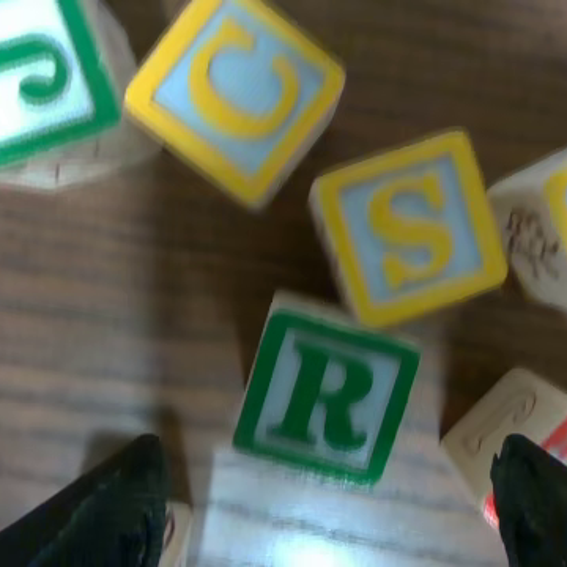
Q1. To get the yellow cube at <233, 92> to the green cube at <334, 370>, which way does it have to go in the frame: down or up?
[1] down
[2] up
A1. 1

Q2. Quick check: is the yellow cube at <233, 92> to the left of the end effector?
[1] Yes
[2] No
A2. 1

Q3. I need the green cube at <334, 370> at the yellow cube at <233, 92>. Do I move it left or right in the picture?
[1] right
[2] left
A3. 2

